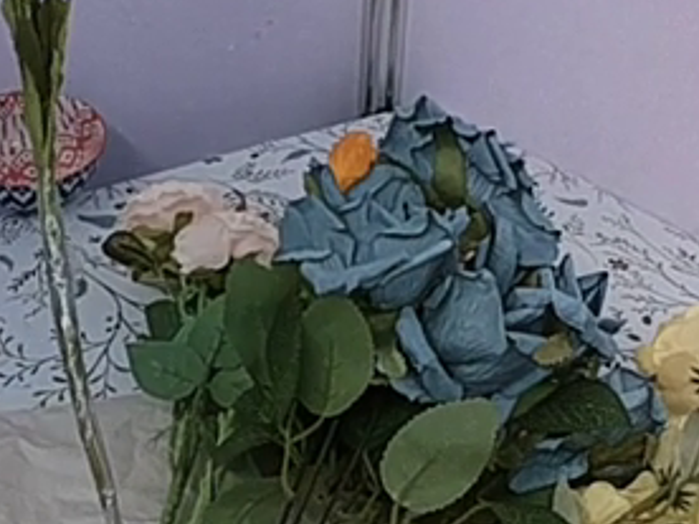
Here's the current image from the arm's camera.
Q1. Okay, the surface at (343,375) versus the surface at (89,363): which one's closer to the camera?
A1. The surface at (343,375).

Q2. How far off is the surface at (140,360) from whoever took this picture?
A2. About 40.7 cm.

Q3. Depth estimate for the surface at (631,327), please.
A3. About 51.9 cm.

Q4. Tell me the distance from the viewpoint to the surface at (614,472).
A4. About 35.0 cm.

